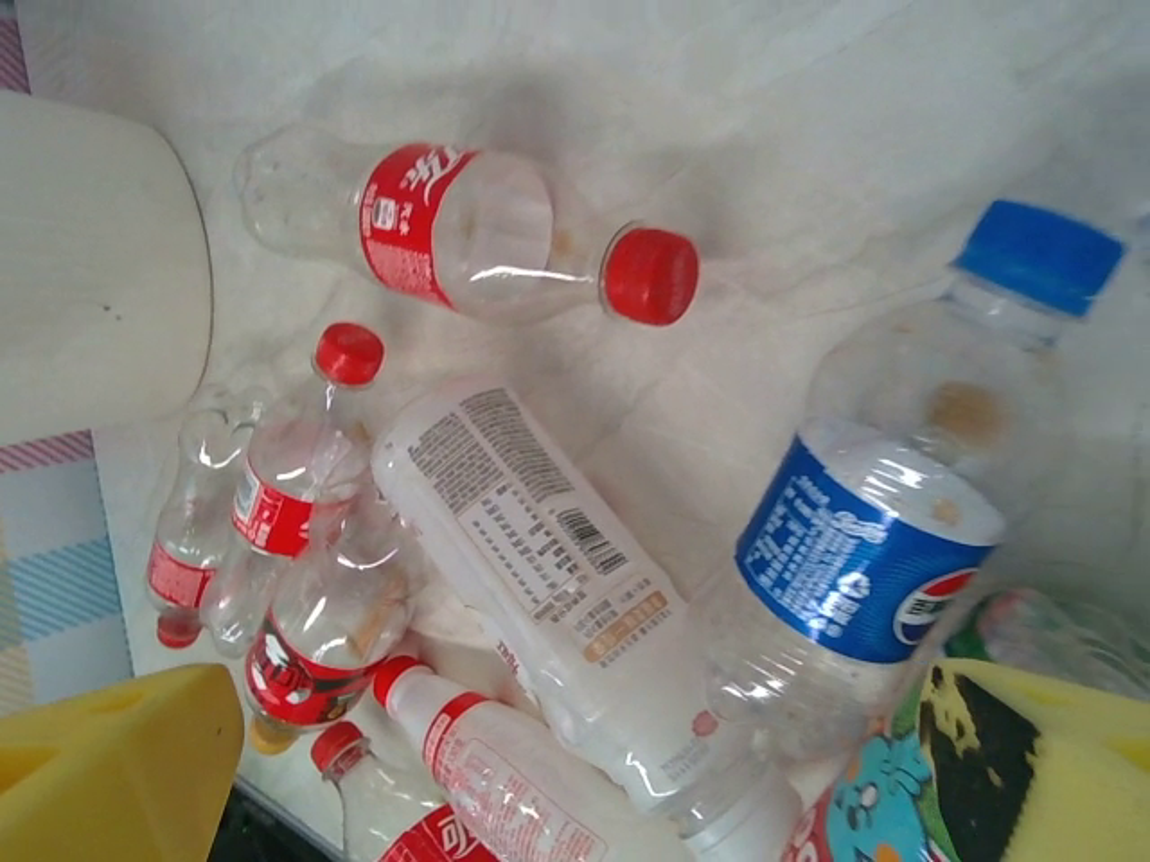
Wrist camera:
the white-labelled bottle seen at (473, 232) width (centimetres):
5.6
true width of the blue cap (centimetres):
1.8
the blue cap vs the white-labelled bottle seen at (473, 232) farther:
white-labelled bottle
